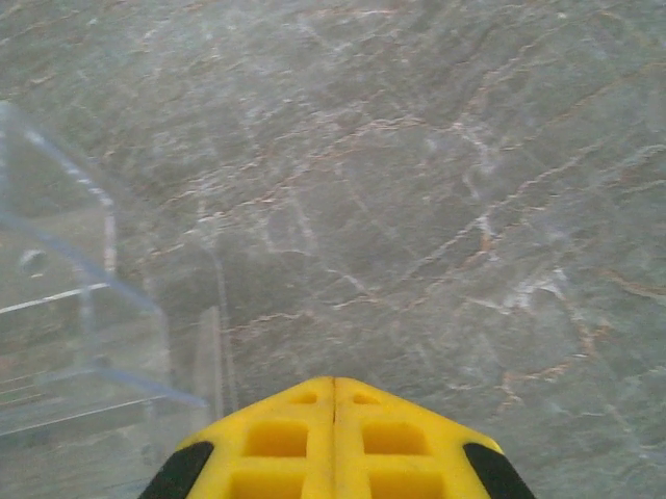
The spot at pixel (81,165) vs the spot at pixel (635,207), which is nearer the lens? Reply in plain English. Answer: The nearer one is the spot at pixel (635,207).
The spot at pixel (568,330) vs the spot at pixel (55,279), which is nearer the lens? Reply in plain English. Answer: The nearer one is the spot at pixel (568,330).
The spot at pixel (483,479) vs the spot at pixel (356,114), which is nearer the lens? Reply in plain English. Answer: The nearer one is the spot at pixel (483,479).
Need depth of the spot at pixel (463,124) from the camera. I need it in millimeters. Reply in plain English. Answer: Looks like 171 millimeters.
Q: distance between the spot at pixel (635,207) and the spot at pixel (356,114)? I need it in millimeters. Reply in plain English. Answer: Around 115 millimeters, point to point.
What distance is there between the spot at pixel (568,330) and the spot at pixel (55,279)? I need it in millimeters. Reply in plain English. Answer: That's roughly 203 millimeters.
